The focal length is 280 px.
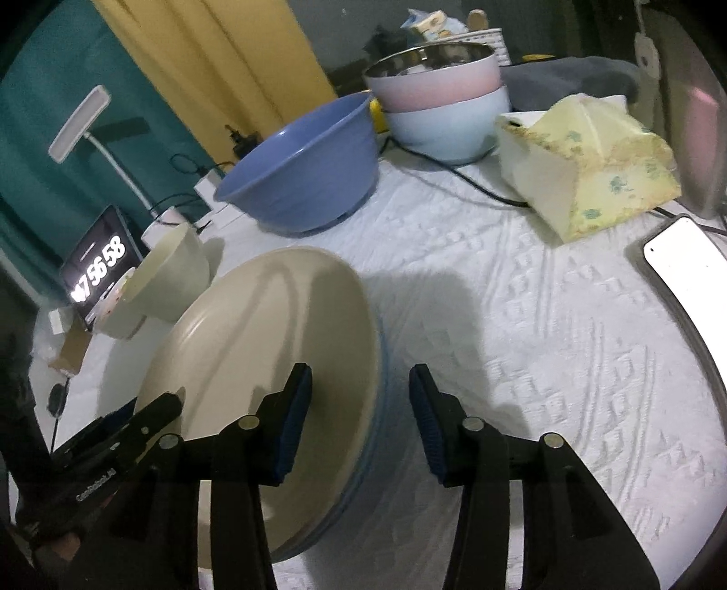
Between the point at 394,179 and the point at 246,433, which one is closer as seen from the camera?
the point at 246,433

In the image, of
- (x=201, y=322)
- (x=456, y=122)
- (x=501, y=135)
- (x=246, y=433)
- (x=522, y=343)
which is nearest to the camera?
(x=246, y=433)

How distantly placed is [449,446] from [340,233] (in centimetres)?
19.6

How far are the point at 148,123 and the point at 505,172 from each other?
0.56 metres

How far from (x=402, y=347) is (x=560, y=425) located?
0.09 meters

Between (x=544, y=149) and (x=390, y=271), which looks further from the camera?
(x=390, y=271)

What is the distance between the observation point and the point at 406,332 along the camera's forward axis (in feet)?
0.48

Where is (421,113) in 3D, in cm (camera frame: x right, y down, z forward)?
(4.6, -13.5, 17.1)

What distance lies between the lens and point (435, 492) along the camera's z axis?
90mm

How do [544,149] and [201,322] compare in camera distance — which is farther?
[201,322]

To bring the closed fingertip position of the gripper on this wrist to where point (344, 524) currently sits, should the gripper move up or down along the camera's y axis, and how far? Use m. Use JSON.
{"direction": "down", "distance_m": 0.065}

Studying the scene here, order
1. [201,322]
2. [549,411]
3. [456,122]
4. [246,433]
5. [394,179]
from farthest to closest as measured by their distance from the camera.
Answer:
[394,179] > [201,322] > [456,122] > [549,411] > [246,433]

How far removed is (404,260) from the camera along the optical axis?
179mm

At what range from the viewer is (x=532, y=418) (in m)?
0.09

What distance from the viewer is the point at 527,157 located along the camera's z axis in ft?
0.42

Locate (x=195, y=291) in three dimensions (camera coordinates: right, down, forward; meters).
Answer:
(-0.175, -0.006, 0.261)

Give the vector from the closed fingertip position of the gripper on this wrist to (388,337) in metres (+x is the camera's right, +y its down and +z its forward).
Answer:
(0.014, -0.015, 0.019)

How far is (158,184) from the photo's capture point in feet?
1.29

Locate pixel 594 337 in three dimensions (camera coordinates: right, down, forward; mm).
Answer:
(109, 19, 95)

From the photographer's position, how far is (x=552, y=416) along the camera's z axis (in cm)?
8.7

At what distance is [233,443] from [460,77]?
23.2 centimetres

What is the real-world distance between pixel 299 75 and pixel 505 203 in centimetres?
33.8

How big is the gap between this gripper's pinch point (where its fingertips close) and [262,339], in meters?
0.07

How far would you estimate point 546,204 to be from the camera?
0.420ft

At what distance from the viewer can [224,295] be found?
19.3 cm

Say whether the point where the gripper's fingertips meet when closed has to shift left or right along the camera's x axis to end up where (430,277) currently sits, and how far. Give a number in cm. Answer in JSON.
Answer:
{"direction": "right", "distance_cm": 4.1}
